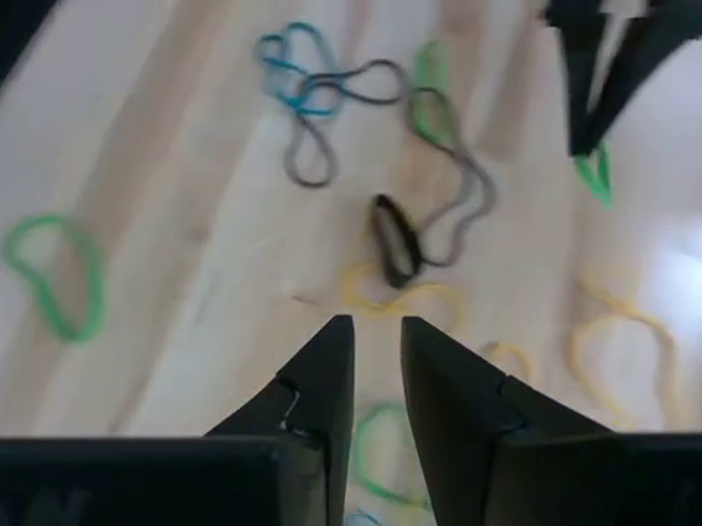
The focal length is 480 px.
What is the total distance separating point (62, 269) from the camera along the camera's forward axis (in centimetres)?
24.9

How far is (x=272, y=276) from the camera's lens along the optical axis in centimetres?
27.6

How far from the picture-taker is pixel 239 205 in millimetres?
283

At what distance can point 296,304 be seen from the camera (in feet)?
0.902

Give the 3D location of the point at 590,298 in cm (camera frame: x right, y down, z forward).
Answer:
(16.2, 2.4, 32.4)

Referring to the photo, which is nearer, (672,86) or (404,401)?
(404,401)

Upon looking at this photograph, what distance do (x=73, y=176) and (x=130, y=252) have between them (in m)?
0.055

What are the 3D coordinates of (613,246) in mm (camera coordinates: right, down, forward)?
(187, -12, 341)

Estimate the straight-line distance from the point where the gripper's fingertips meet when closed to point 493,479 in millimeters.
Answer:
51

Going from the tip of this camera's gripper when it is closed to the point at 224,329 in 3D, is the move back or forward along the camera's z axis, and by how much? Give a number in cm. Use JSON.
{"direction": "forward", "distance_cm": 15.2}

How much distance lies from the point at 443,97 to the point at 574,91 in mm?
115

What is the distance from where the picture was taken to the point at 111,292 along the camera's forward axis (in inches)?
9.93

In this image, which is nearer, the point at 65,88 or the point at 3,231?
the point at 3,231

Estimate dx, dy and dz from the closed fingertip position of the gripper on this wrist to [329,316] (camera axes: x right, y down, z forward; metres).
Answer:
(-0.021, 0.013, 0.168)

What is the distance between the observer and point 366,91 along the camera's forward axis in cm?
32.7

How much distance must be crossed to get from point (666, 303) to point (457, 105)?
0.204 meters

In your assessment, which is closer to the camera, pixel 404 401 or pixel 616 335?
pixel 404 401

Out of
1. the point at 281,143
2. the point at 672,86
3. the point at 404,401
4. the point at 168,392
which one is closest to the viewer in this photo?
the point at 168,392

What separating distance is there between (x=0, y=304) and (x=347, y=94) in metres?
0.239

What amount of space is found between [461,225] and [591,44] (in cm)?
12.7

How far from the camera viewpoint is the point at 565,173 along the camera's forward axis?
13.74 inches

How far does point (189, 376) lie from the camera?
25.0 centimetres

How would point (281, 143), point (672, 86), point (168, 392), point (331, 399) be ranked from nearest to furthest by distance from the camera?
point (331, 399)
point (168, 392)
point (281, 143)
point (672, 86)

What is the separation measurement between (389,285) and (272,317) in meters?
0.073

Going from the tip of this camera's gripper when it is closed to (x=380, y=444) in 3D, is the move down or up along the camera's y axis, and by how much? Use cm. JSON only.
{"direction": "down", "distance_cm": 8.3}

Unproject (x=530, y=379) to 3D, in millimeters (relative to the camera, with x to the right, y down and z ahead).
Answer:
(111, 72, 297)

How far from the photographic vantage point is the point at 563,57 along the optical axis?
0.234m
